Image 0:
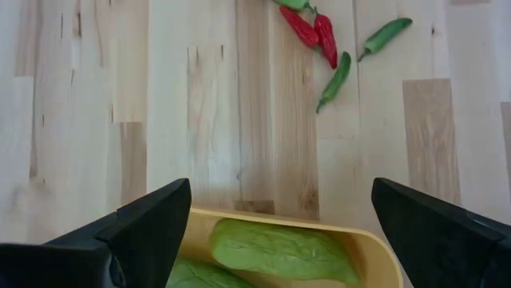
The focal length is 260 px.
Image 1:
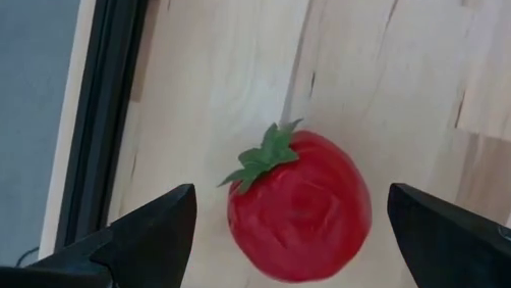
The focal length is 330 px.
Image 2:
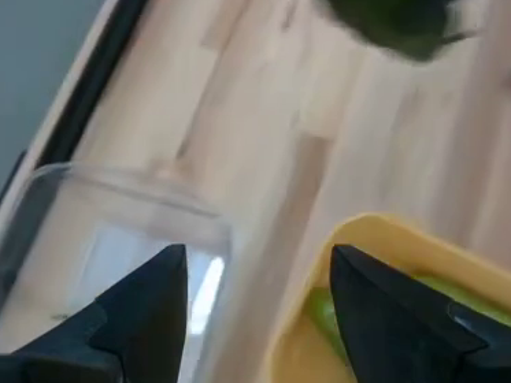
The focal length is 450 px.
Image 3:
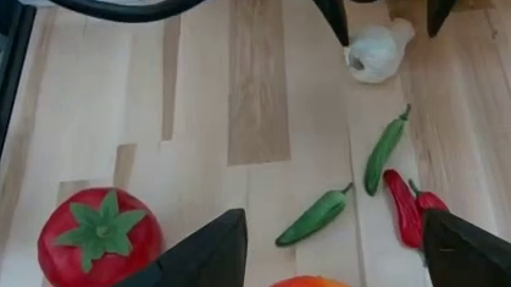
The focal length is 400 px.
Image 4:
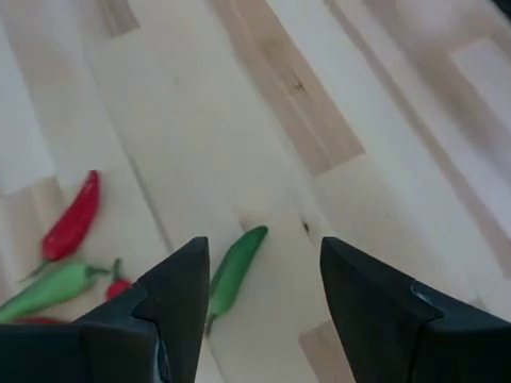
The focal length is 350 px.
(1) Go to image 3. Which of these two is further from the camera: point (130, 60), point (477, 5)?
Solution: point (130, 60)
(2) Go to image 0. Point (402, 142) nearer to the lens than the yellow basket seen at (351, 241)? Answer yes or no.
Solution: no
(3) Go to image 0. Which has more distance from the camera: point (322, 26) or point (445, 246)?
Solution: point (322, 26)
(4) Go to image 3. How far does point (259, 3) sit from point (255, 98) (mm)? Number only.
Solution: 96
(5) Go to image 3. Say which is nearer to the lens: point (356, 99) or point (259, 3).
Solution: point (356, 99)
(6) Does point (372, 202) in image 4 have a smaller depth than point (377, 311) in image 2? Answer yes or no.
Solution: no
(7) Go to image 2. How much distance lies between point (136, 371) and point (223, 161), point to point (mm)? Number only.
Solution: 345
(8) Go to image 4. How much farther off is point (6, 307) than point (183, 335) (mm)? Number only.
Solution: 101
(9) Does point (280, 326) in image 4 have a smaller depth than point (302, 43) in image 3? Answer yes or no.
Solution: yes
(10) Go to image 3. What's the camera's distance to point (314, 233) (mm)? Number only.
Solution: 259
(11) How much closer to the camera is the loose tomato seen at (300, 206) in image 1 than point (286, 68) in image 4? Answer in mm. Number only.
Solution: 105
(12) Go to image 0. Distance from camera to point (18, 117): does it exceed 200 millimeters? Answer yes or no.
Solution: yes
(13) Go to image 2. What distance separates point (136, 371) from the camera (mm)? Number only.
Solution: 64
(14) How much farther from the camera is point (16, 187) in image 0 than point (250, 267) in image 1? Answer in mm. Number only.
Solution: 77
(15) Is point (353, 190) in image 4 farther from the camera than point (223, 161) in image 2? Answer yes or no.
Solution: no
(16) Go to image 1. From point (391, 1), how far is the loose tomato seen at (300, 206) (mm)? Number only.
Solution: 125
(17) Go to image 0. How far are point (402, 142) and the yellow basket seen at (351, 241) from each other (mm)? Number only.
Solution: 111
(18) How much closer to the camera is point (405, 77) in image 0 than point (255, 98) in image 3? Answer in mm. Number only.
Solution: 55
